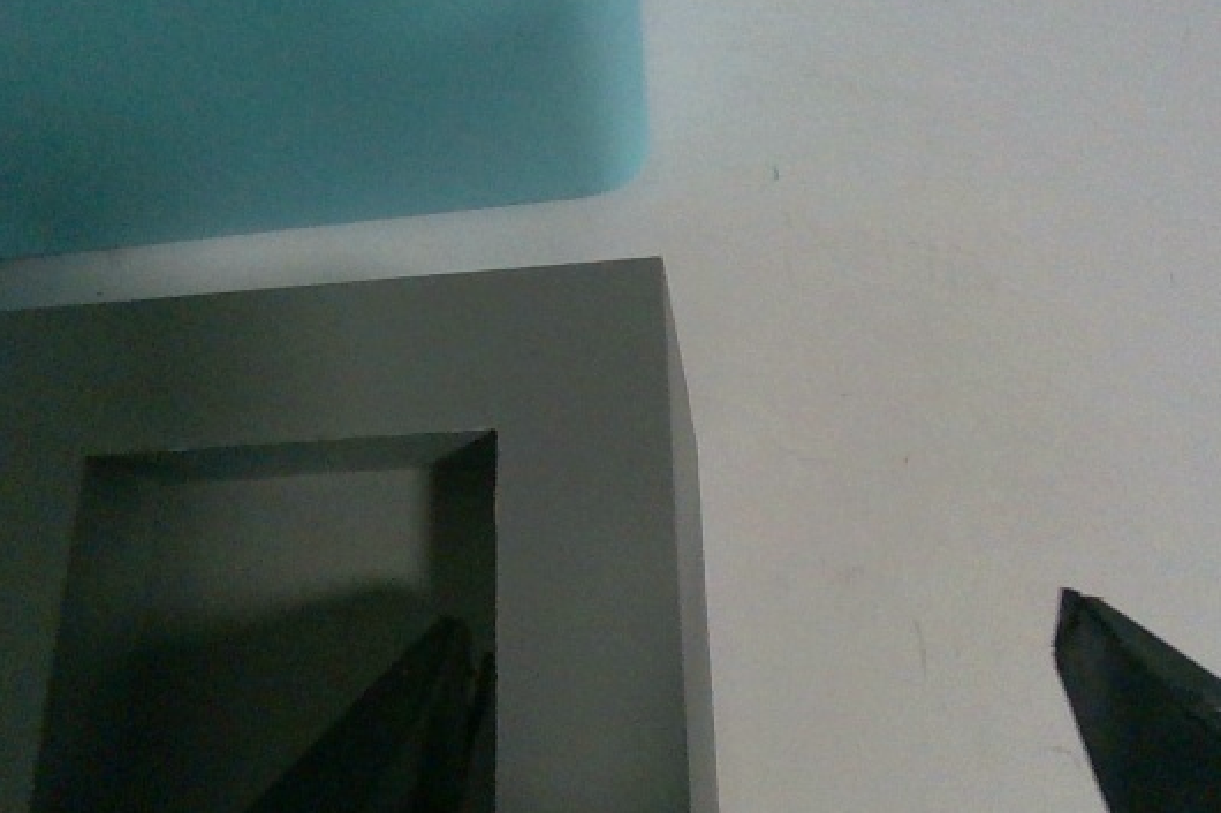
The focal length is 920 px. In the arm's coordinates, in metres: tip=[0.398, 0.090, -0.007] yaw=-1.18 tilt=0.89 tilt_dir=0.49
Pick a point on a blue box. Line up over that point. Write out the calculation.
Blue box: pixel (167, 49)
Where the gripper would land: (734, 689)
Offset right in the picture ≈ -0.086 m
Offset up in the picture ≈ 0.090 m
Picture right, in the arm's axes = (cos(yaw), sin(yaw)) = (cos(-1.18), sin(-1.18)) = (0.381, -0.925)
Picture up, in the arm's axes = (-sin(yaw), cos(yaw)) = (0.925, 0.381)
Move = offset right × picture right + offset up × picture up = -0.086 × (0.381, -0.925) + 0.090 × (0.925, 0.381) = (0.050, 0.114) m
Target = tip + move = (0.398, 0.090) + (0.050, 0.114) = (0.448, 0.204) m
Length of the move = √(0.050² + 0.114²) = 0.124 m
Lined up before moving (within 0.02 m)? 0.124 ≥ 0.02, so no
